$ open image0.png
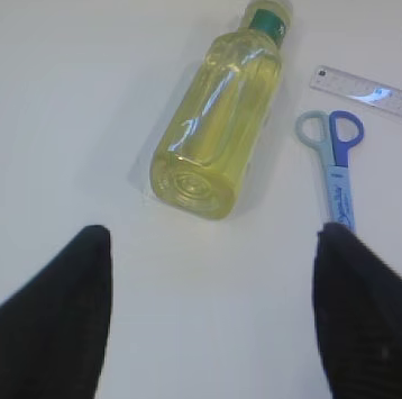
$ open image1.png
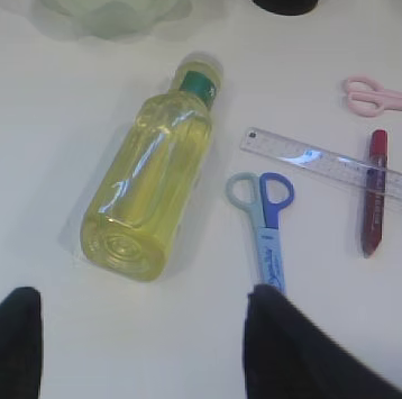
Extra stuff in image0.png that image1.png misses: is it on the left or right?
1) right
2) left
2

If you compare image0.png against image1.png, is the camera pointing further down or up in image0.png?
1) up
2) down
2

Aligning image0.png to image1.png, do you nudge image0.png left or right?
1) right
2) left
2

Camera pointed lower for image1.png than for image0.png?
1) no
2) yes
1

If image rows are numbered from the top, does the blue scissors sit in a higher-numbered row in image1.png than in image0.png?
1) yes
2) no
1

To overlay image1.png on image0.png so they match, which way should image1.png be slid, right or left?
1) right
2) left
1

